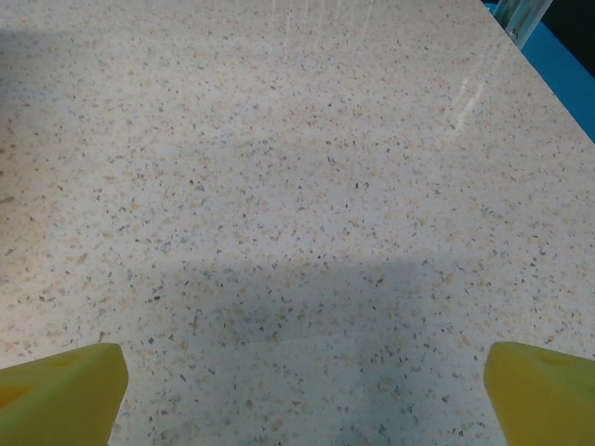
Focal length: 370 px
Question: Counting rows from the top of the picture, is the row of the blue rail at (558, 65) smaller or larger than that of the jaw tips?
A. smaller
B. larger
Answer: A. smaller

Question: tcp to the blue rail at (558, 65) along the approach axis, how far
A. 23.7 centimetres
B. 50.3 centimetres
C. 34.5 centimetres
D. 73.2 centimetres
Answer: C. 34.5 centimetres

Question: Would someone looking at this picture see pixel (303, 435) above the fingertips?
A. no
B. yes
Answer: A. no

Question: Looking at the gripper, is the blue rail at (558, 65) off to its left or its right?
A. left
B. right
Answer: B. right

